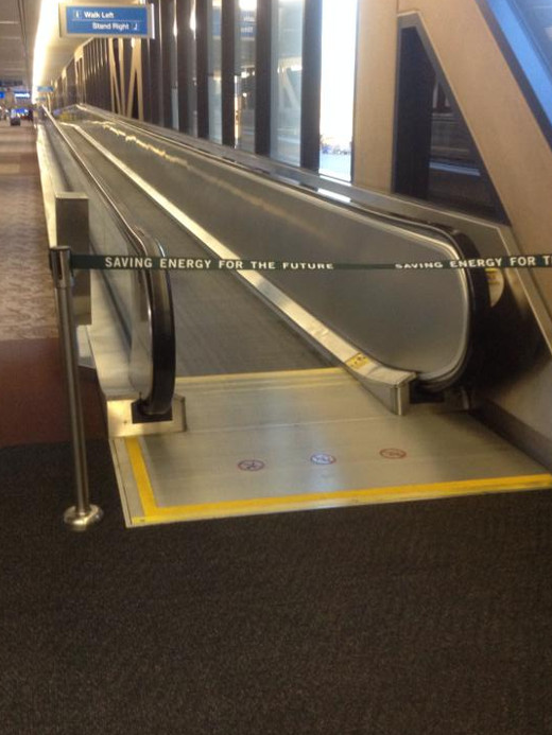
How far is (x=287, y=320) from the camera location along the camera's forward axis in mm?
6620

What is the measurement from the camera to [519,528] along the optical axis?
3.53 m

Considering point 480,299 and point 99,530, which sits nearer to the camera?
point 99,530

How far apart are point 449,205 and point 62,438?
153 inches

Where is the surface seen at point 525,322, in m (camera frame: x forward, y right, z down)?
(4.17, 1.17, -0.21)

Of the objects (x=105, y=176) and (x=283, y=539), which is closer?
(x=283, y=539)

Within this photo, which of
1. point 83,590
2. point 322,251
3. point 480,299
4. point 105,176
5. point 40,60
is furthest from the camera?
point 40,60

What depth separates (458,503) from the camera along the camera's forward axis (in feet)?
12.3

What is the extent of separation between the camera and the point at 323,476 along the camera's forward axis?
395 centimetres

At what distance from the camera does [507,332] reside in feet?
14.2

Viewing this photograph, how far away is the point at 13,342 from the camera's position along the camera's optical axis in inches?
238

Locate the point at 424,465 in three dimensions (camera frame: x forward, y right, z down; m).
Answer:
(4.09, 0.68, 0.45)

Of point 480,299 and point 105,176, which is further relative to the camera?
point 105,176

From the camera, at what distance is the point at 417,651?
2.77 meters

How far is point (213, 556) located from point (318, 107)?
25.8ft

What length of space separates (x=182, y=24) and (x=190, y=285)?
12853 millimetres

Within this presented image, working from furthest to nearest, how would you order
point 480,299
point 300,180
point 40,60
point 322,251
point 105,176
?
point 40,60, point 105,176, point 300,180, point 322,251, point 480,299

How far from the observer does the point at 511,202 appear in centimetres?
444

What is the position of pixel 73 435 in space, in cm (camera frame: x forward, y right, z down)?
(343, -79, 27)

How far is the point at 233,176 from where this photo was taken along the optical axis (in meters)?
9.01

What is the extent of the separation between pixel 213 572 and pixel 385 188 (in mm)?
4503

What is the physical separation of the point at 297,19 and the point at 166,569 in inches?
370

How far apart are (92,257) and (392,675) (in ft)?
5.96
